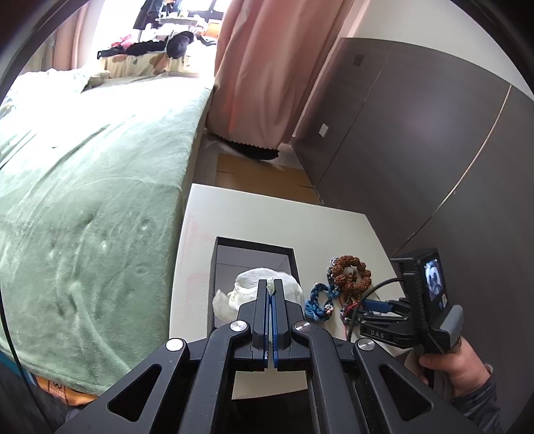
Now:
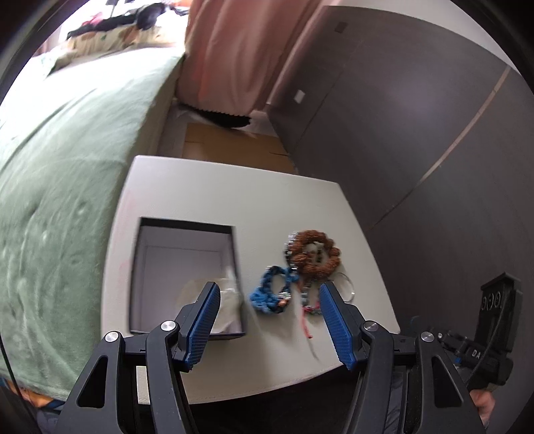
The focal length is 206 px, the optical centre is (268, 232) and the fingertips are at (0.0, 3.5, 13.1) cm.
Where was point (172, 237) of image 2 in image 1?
[239, 256]
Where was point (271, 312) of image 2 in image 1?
[319, 319]
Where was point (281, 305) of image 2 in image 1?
[327, 314]
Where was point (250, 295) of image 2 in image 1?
[304, 305]
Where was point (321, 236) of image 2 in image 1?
[355, 260]
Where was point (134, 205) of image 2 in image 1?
[197, 228]
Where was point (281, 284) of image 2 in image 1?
[325, 299]
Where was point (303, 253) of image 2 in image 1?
[343, 274]
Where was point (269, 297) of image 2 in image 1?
[317, 307]
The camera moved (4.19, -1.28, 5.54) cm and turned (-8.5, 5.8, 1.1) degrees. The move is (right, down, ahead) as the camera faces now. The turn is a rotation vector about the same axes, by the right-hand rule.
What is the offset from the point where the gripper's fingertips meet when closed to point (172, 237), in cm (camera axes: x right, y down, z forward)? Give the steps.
Same point in image 1: (239, 256)
Lens distortion: too large to triangulate
Depth ≈ 21.3 cm
Right of the camera ≈ -10.8 cm
Down from the camera ≈ 0.6 cm
Offset = (right, down, depth) - fingertips = (-10.8, 0.6, 21.3) - (0.0, 3.5, 13.1) = (-10.8, -2.9, 8.2) cm
Between the fingers? no
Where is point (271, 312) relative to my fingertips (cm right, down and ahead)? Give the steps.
Same point in image 1: (319, 319)
Lens distortion: too large to triangulate
Depth ≈ 22.6 cm
Right of the camera ≈ 0.3 cm
Down from the camera ≈ 9.3 cm
Offset = (right, down, depth) - fingertips = (0.3, 9.3, 22.6) - (0.0, 3.5, 13.1) = (0.3, 5.8, 9.5) cm
Between the fingers? no
